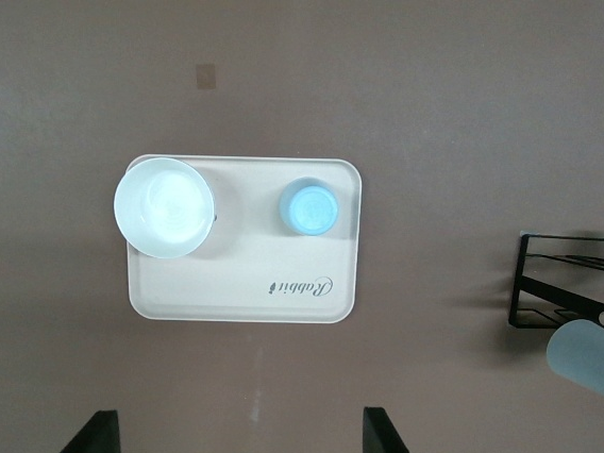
1. Which side of the light blue cup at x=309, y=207 is its far side from the gripper, right or left, as the camera sees it?
right
2. Which direction of camera yaw, right or left, would take the white bowl at x=163, y=197 farther from the middle of the image?
right
